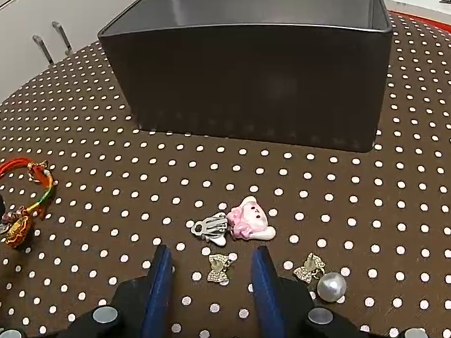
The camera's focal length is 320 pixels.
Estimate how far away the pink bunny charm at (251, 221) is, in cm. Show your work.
Actual size ~ 1.6 cm
Opposite edges: (232, 234), (265, 214)
Size in pixels = sqrt((265 - 232)**2 + (234 - 214)**2) = 39 px
Distance = focal length * actual size / size in pixels = 320 * 1.6 / 39 = 13.1 cm
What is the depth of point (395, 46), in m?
0.21
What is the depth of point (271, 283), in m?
0.09
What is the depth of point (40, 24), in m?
0.65
